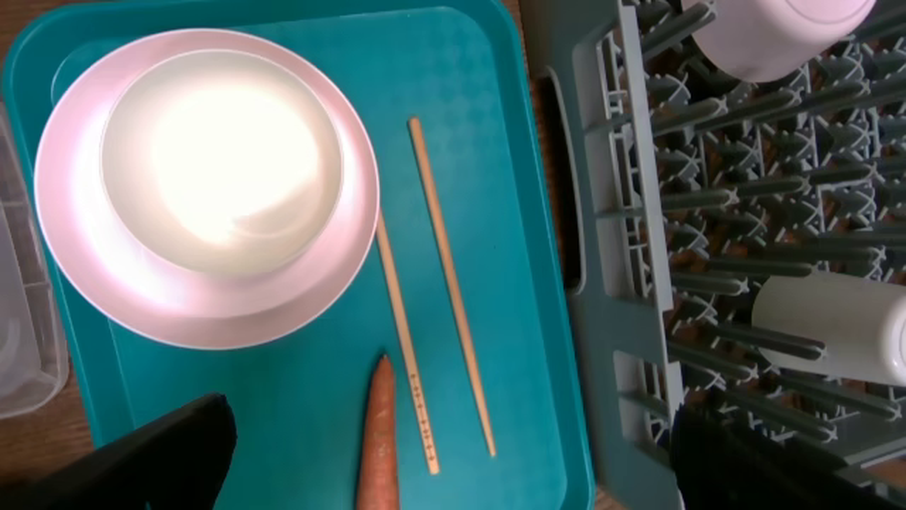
<question>my fingertips and the carrot: how far apart in centimetres?</question>
<answer>About 22.9 centimeters</answer>
<question>In the image from the wrist camera, what shift lines the gripper up on the white bowl seen at x=221, y=155 in centimetres?</question>
<answer>14.3 centimeters to the left, 0.4 centimeters up</answer>
<question>Advance the TCP 11 centimeters along its approach direction: would it remain short of the white bowl seen at x=221, y=155? Yes or no?</question>
<answer>Yes</answer>
